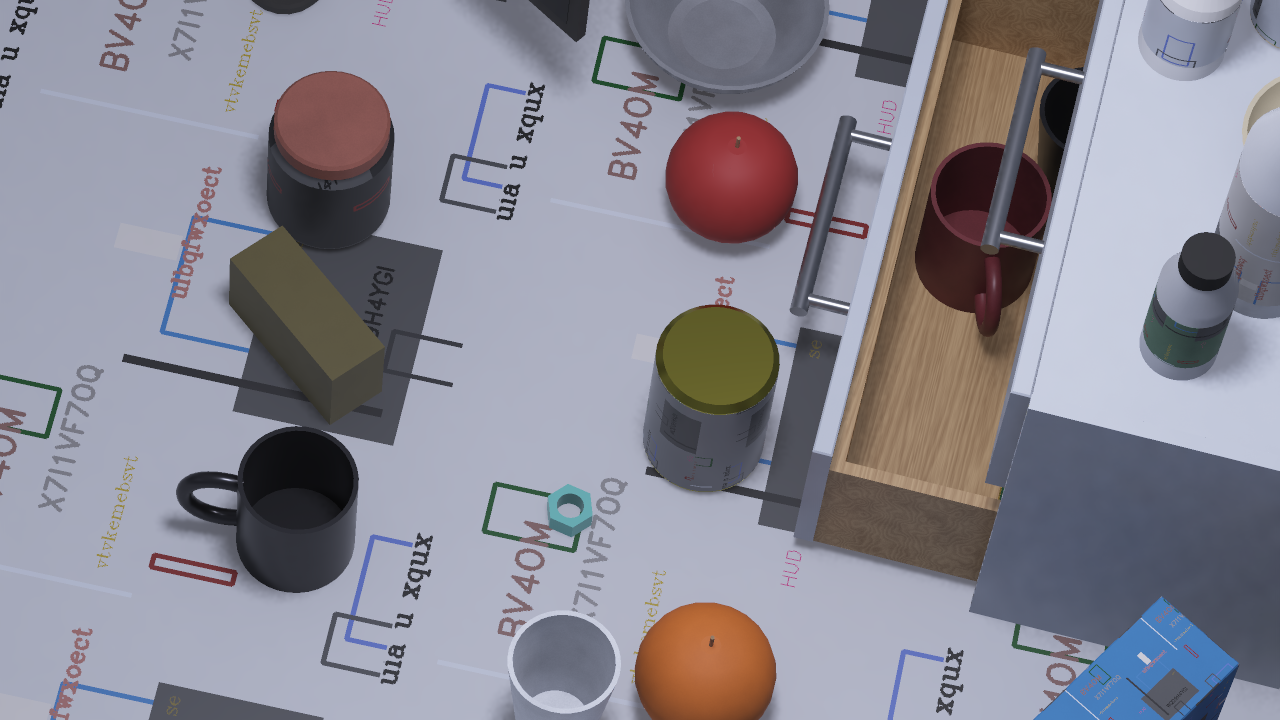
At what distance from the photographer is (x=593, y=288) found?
3.416 metres

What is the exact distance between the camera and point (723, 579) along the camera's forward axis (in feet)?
10.917

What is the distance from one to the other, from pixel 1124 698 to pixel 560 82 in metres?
0.636

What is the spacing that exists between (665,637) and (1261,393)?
382mm

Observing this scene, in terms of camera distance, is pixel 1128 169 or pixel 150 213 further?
pixel 150 213

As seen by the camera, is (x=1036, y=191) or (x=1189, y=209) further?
(x=1036, y=191)

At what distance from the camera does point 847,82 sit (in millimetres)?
3500

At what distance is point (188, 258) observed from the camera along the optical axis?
340.4 centimetres

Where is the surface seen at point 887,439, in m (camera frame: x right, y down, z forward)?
(0.151, 0.048, 3.367)

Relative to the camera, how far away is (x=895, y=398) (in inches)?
133.09

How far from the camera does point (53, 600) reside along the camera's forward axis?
3288mm

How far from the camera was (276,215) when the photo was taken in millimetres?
3405

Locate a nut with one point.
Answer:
[573, 498]

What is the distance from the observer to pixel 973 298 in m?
3.397

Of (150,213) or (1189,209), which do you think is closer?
(1189,209)

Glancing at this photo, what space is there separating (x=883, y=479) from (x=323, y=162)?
39.2 cm

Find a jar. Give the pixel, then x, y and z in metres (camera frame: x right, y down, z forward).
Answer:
(330, 160), at (-0.187, -0.120, 3.331)

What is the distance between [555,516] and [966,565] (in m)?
0.249

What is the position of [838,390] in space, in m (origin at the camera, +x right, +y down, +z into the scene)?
(0.117, 0.018, 3.253)
